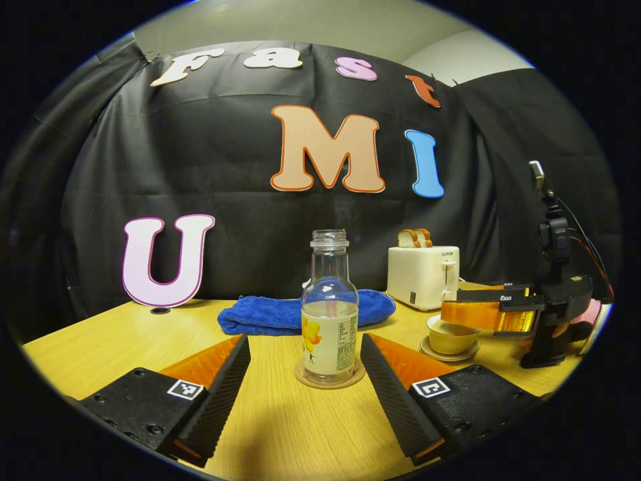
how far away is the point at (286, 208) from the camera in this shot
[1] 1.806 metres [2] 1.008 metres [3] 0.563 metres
3

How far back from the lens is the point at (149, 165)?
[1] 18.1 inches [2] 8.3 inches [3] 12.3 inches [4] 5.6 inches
1

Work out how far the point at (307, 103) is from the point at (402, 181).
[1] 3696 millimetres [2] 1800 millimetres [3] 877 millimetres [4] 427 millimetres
4

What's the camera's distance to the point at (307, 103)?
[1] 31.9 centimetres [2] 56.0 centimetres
2

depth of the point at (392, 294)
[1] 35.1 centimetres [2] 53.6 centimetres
2

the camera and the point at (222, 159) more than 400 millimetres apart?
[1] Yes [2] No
1

